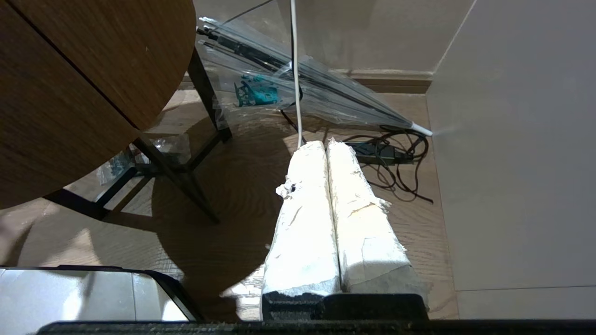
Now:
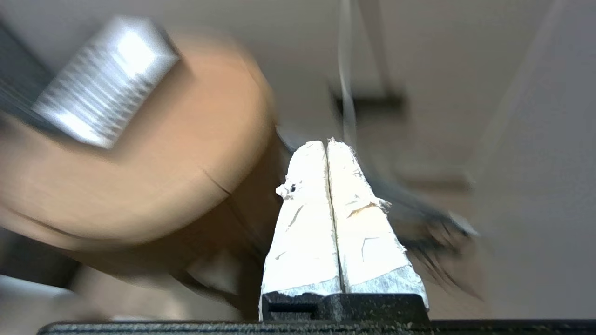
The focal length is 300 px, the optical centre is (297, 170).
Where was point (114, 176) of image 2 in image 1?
out of view
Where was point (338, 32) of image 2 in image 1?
out of view
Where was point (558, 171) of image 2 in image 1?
[565, 34]
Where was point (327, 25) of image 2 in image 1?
out of view
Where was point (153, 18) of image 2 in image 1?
out of view
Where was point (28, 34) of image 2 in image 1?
out of view
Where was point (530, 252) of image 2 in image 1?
[500, 145]
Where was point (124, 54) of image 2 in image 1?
out of view
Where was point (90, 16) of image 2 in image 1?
out of view
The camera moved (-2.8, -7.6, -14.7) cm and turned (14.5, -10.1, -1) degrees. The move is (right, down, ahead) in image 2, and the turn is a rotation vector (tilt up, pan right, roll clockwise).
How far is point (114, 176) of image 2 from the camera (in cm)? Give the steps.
Same point in image 1: out of view, so can't triangulate
Depth ≈ 37.9 cm
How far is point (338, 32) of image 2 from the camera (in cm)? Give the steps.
Same point in image 1: out of view, so can't triangulate
Depth ≈ 58.1 cm
